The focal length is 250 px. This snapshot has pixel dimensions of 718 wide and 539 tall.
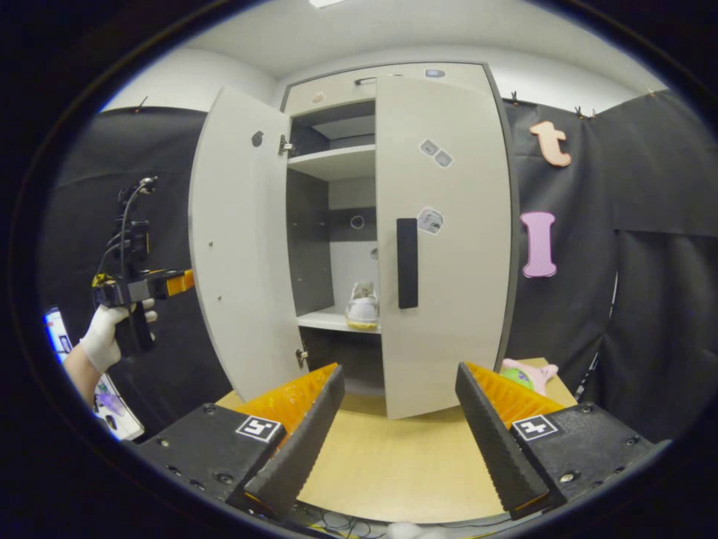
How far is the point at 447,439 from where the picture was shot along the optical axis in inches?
18.92

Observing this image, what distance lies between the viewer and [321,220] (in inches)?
30.69

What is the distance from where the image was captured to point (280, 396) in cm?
10.3

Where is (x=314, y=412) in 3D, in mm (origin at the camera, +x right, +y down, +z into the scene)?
(-23, 74, 92)

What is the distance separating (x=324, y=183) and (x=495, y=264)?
623mm

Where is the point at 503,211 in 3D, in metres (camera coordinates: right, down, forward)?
(0.253, -0.120, 0.358)

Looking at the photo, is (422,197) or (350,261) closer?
(422,197)

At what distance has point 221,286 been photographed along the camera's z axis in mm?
381

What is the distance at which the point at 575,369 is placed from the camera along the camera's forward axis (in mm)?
745

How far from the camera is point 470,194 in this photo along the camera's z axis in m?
0.362

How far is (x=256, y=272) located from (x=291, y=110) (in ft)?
1.514

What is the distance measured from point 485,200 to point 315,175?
513 millimetres

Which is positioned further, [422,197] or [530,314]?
[530,314]

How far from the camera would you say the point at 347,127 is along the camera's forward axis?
596 millimetres

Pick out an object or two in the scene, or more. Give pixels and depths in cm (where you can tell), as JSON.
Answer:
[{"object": "worktop", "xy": [400, 464]}, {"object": "shoe cabinet", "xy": [355, 81]}, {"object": "white shoe", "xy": [363, 307], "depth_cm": 50.8}]

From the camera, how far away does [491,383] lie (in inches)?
3.95

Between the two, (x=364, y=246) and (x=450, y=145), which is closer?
(x=450, y=145)

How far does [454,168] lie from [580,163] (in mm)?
866
